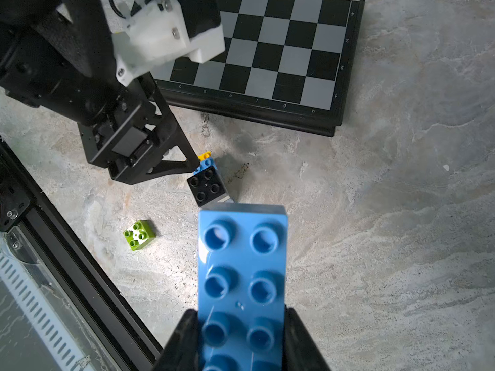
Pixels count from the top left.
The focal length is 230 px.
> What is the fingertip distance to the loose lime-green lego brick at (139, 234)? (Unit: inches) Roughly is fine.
11 inches
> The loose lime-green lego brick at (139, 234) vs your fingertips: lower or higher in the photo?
higher
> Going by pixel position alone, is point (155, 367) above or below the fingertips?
below
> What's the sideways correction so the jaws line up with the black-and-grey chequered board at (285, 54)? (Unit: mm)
right by 66 millimetres
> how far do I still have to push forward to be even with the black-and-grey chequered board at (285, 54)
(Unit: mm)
304 millimetres
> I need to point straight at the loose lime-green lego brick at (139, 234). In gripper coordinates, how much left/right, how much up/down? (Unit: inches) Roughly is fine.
left by 6 inches; down by 5 inches
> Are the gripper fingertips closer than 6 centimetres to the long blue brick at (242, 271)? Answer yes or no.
yes
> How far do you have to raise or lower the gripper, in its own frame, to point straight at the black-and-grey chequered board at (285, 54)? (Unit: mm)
up by 105 millimetres
